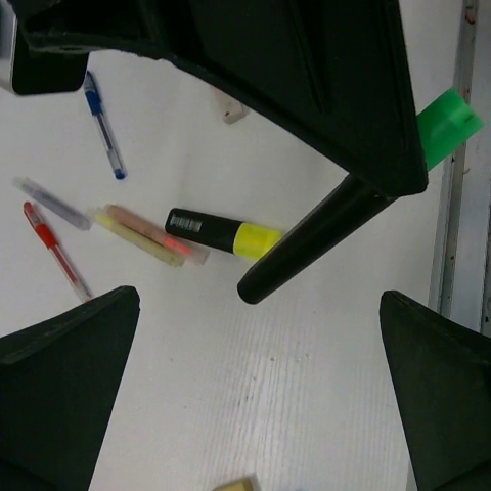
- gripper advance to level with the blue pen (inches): 12
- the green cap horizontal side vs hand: right
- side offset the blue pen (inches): 7 left
